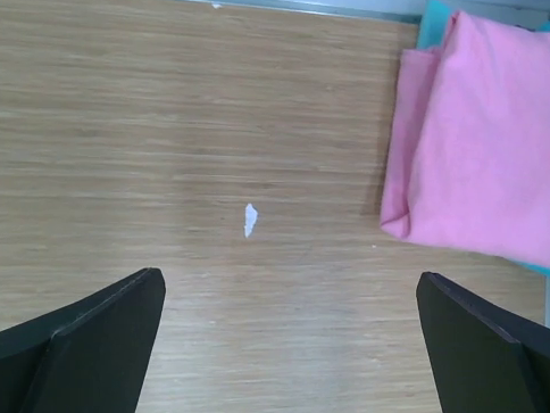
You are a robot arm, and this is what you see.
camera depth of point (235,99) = 39.6 cm
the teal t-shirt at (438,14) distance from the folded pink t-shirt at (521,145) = 15.1 cm
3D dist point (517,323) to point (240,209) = 31.1 cm
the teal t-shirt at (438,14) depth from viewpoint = 40.9 cm
